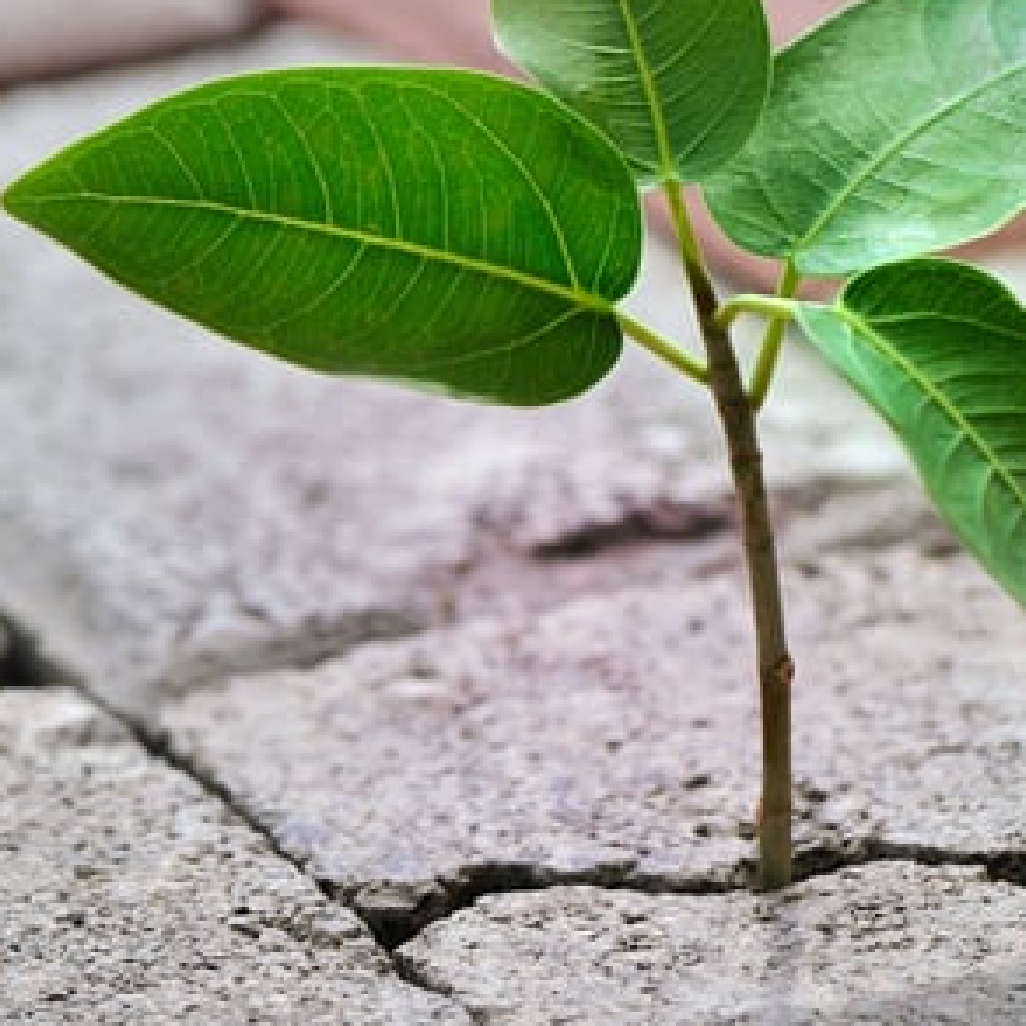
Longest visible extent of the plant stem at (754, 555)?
0.060 m
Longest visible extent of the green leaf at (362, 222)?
0.051 m
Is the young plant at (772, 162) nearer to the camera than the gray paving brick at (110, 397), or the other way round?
the young plant
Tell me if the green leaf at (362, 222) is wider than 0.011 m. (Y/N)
Y
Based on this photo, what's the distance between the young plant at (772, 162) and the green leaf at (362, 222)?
0.037 m
